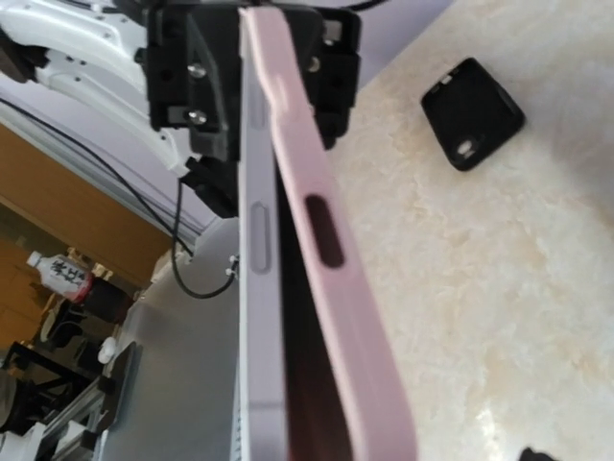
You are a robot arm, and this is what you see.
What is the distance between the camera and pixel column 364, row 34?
67.4 centimetres
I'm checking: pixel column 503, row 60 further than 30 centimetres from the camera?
yes
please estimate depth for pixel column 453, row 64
52.5 centimetres
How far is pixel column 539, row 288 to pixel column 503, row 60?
26.9 centimetres
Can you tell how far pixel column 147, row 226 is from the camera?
162.1 centimetres
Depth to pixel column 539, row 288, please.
28.6 centimetres
